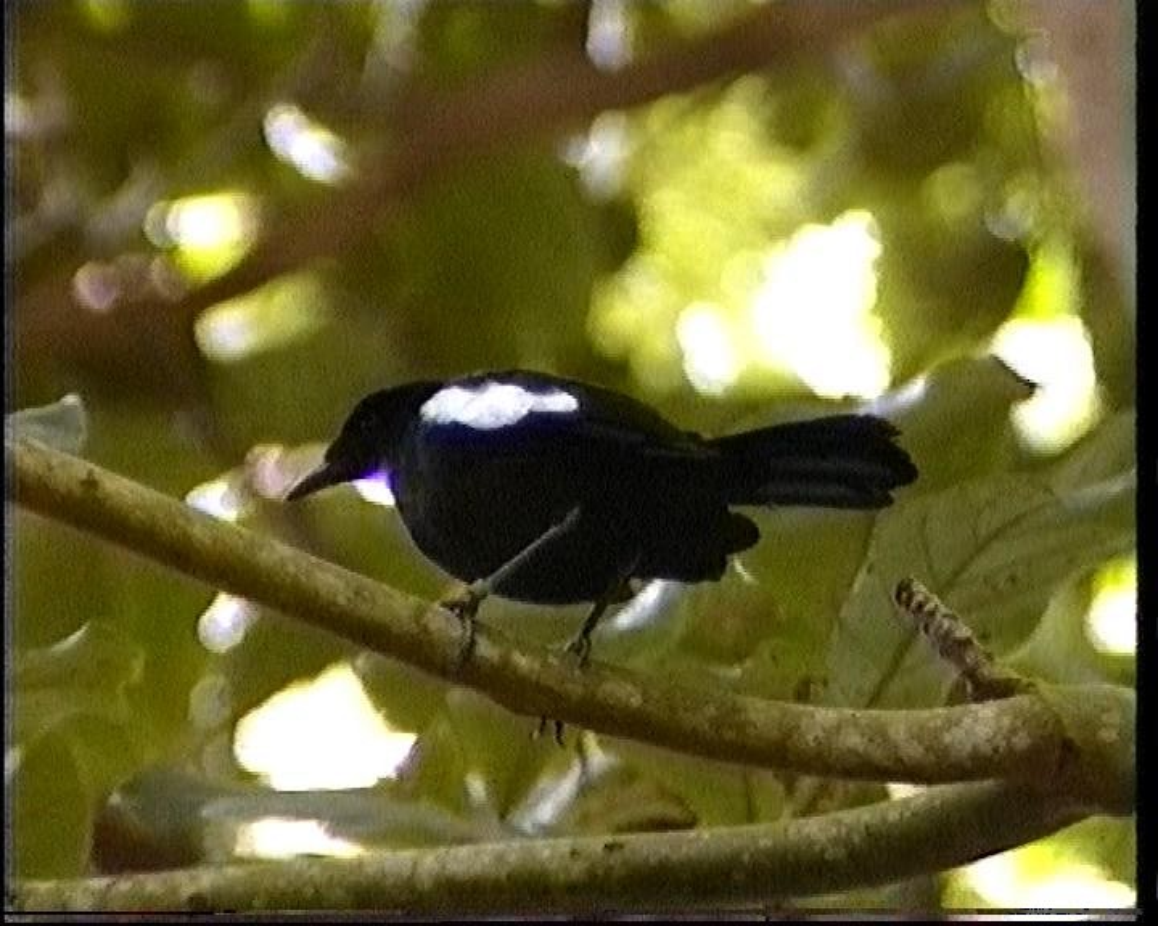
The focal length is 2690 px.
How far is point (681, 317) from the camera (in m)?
0.818
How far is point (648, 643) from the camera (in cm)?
78.9
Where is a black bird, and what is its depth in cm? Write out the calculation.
Pixel: (591, 486)
Endpoints: (301, 481), (909, 481)
Size in the image = 909 - 301 = 608 px
Actual size ~ 18.0 cm
Depth = focal length * actual size / size in the image = 2690 * 18.0 / 608 = 79.6 cm
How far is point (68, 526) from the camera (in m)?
0.794
